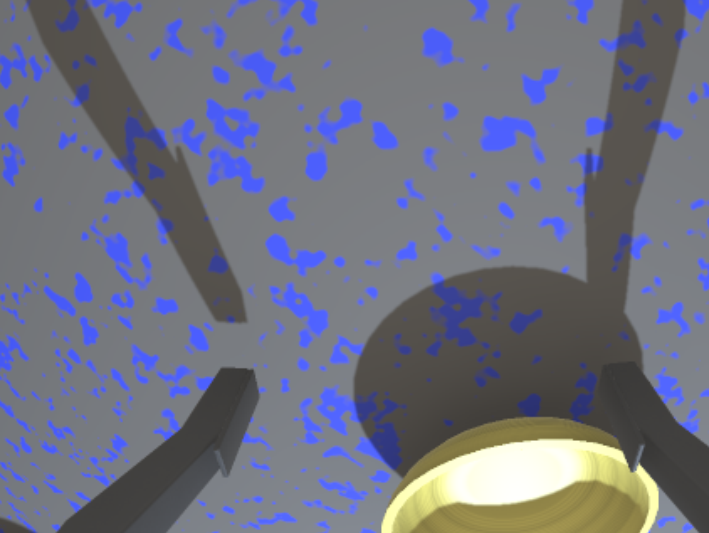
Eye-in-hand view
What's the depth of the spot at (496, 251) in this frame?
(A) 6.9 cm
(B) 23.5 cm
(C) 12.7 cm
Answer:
C
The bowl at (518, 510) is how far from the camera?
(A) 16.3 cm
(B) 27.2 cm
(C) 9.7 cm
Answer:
A
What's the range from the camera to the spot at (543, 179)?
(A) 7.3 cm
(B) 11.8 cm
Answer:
B
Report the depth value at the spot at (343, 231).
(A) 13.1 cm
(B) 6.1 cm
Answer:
A
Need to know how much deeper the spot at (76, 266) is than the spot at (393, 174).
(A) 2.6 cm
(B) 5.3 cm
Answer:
A
